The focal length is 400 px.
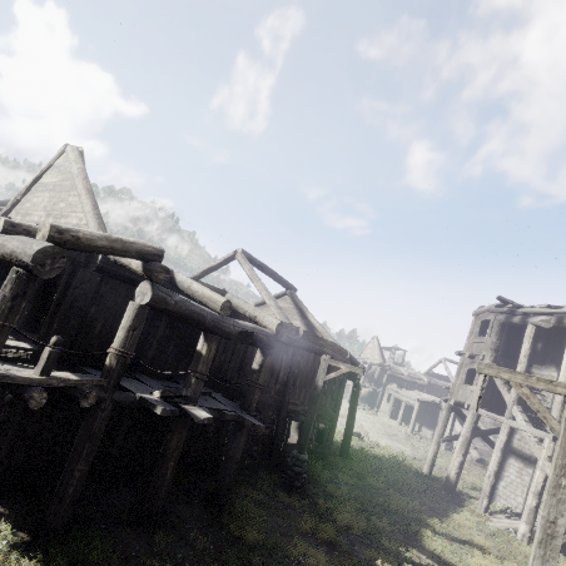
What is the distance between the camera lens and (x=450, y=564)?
12.4 m

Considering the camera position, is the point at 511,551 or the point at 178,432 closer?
the point at 178,432

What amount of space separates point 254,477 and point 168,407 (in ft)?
25.3

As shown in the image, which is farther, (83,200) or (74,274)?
(83,200)

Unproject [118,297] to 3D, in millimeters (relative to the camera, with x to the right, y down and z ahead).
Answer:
(-4271, 388, 9846)

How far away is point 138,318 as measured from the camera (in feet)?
25.7

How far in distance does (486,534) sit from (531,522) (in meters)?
2.18

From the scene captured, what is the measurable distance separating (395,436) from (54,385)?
105 feet

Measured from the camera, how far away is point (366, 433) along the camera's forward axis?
34196 mm

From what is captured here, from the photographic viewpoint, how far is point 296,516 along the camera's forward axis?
11.9 m

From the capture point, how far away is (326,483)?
52.5 feet

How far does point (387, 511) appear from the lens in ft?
50.0

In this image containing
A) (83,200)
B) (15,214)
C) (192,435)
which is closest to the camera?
(83,200)

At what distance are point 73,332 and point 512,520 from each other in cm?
2036

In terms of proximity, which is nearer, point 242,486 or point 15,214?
point 242,486

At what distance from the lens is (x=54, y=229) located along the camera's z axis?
6520 mm

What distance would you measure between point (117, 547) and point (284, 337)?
31.3 feet

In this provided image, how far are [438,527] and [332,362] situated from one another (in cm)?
704

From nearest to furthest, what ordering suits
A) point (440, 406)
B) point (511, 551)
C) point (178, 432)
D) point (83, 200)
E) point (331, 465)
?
point (178, 432), point (83, 200), point (511, 551), point (331, 465), point (440, 406)

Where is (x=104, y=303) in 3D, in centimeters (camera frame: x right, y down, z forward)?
(-450, 53, 954)

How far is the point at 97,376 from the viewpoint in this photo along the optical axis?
7.54 m

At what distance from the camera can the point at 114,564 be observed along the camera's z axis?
6.72 metres

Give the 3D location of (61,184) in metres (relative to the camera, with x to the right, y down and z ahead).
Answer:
(-7.12, -3.13, 12.11)
